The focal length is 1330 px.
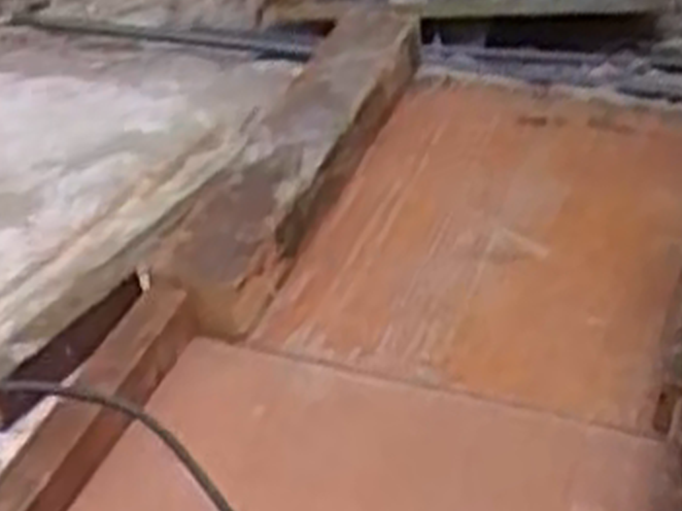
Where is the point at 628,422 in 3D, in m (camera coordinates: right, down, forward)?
(0.188, 0.110, 0.878)

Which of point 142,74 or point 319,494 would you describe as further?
point 142,74

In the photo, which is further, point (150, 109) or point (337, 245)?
point (150, 109)

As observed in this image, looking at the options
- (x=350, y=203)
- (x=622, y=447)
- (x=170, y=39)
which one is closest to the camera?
(x=622, y=447)

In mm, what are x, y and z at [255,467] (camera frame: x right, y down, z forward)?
(-56, 139, 866)

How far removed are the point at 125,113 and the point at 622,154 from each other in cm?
45.8

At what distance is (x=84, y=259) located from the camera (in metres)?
1.014

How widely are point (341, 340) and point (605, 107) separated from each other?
1.341 feet

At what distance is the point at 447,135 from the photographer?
45.66 inches

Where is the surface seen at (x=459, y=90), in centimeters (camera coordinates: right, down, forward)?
(10.7, -15.0, 122.6)

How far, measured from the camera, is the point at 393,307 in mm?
978

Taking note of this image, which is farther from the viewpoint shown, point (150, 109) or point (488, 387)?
point (150, 109)

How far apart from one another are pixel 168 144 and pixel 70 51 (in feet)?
1.080

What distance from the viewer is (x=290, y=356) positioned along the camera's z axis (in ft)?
3.075

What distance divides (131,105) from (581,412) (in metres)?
0.578

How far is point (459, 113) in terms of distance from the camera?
1190 mm

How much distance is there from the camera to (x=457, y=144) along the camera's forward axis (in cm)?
114.5

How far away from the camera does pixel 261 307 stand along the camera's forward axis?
37.55 inches

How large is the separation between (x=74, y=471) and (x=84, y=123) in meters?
0.524

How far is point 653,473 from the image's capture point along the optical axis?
2.639 feet

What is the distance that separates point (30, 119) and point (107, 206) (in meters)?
0.242

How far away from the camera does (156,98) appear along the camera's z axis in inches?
50.67

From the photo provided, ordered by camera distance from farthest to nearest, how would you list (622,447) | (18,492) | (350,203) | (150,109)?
(150,109)
(350,203)
(622,447)
(18,492)
